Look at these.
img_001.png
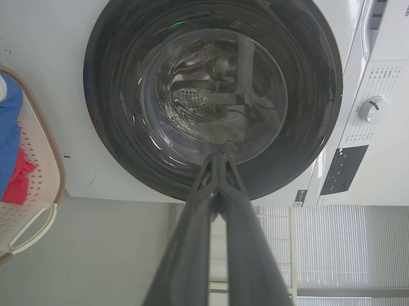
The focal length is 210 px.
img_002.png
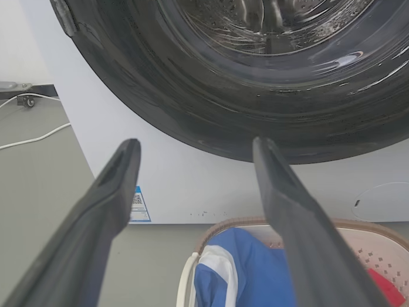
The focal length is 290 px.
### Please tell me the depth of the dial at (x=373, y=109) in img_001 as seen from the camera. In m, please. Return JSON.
{"value_m": 0.395}

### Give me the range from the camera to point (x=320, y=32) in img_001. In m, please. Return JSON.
{"value_m": 0.312}

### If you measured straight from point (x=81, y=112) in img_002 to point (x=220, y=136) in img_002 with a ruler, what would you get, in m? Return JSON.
{"value_m": 0.200}

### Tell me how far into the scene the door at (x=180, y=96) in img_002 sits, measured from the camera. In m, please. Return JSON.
{"value_m": 0.341}

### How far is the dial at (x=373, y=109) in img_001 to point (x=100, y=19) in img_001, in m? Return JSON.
{"value_m": 0.541}

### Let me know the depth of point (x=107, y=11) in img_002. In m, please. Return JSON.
{"value_m": 0.281}

